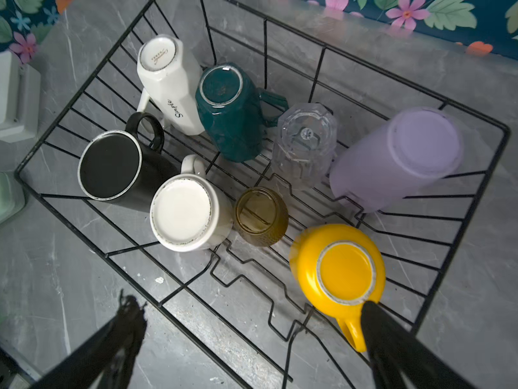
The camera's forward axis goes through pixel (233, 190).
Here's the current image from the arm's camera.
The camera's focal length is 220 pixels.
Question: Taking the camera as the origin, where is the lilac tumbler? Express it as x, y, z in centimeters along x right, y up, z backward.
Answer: [13.1, 2.8, -17.7]

